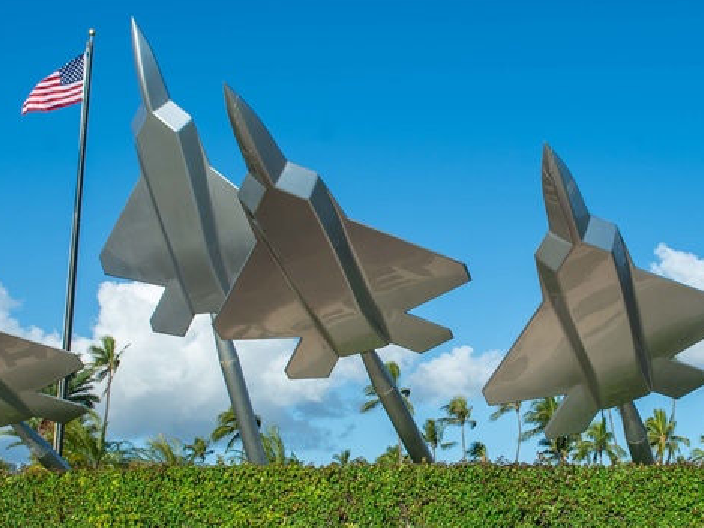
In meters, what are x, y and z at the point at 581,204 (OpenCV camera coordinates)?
(2.75, -0.71, 12.87)

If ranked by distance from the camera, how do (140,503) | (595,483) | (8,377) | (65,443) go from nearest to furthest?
(595,483), (140,503), (8,377), (65,443)

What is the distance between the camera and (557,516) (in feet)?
38.4

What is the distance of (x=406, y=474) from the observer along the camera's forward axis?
40.4 feet

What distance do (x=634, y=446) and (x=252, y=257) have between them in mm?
5616

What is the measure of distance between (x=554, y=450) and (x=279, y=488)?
1399 inches

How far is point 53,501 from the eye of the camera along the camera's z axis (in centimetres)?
1432

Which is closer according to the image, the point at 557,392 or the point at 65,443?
the point at 557,392

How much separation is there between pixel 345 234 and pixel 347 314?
114 centimetres

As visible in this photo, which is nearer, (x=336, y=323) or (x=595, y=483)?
(x=595, y=483)

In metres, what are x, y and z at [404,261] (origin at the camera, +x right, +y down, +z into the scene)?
(0.69, -0.02, 14.21)

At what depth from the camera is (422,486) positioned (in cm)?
1222

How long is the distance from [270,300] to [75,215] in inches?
308

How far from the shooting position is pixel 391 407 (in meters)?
15.0

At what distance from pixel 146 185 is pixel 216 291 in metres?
1.85

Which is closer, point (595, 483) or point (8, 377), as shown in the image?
point (595, 483)

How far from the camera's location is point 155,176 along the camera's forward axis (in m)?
15.9

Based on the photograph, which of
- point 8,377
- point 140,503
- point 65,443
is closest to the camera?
point 140,503

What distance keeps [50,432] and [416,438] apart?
3385cm

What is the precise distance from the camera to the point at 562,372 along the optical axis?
14008 millimetres

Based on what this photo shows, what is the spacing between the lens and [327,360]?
600 inches

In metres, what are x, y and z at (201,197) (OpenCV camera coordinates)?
(-2.16, -0.96, 16.14)

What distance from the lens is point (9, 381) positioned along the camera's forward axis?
53.2 ft
